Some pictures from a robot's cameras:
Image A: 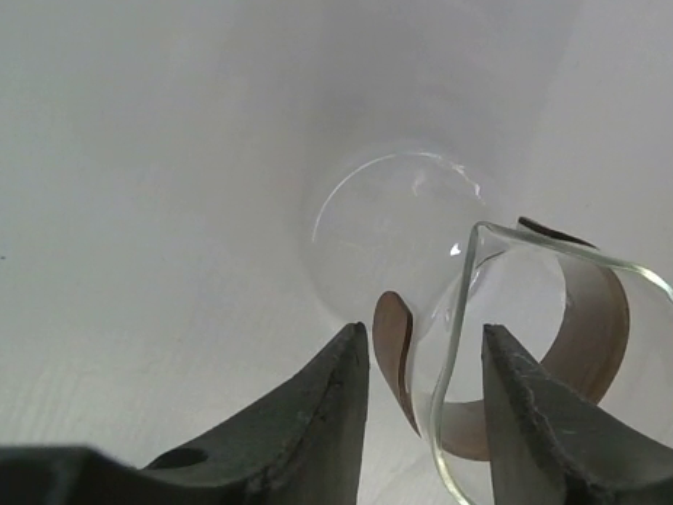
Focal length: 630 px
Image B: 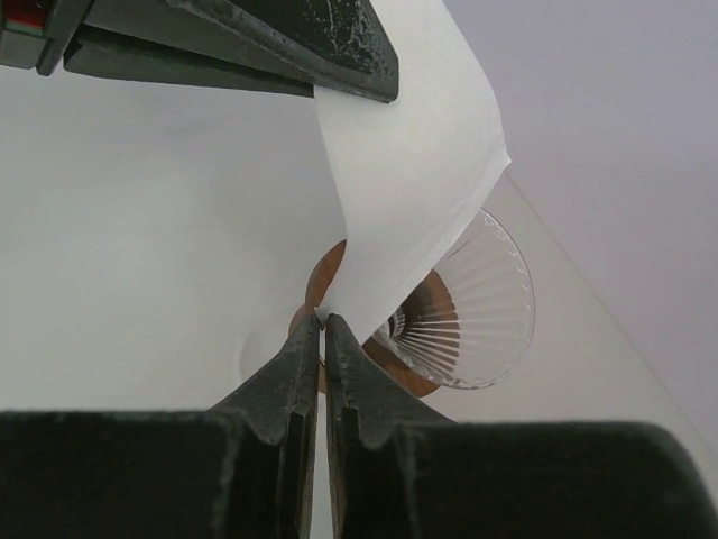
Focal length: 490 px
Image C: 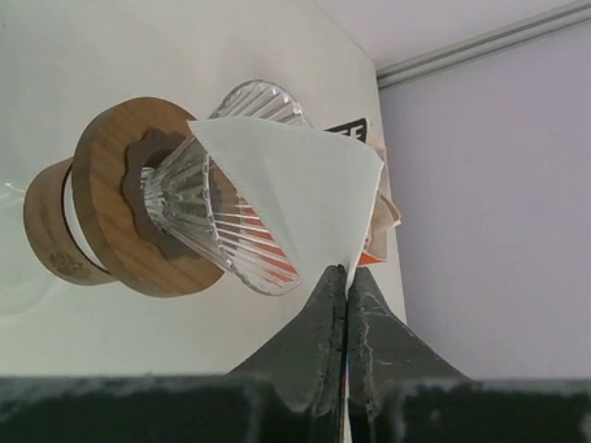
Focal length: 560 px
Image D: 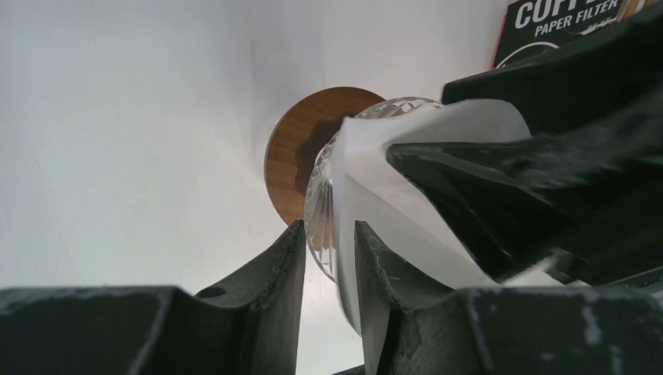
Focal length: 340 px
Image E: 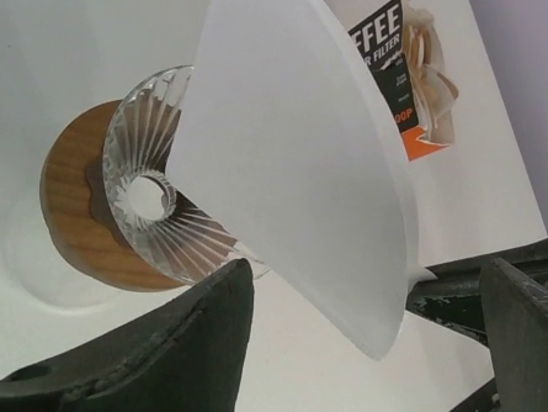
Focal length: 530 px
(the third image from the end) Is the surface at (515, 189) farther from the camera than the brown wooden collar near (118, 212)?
Yes
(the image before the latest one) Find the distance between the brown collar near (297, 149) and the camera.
From the lens, the brown collar near (297, 149) is about 7.8 in away.
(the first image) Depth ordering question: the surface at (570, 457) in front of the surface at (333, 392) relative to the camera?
Yes
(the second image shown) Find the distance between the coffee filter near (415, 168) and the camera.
The coffee filter near (415, 168) lies at roughly 5.9 in from the camera.
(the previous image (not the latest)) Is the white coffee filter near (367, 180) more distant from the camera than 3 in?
Yes
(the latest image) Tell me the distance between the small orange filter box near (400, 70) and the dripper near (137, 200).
Taking depth into account, the small orange filter box near (400, 70) and the dripper near (137, 200) are 10.6 in apart.
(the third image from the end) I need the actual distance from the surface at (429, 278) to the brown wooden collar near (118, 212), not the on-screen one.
Going straight from the surface at (429, 278) to the brown wooden collar near (118, 212) covers 29.5 in.
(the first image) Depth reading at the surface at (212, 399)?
The surface at (212, 399) lies at roughly 10.6 in from the camera.
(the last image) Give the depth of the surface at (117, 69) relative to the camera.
The estimated depth of the surface at (117, 69) from the camera is 17.8 in.
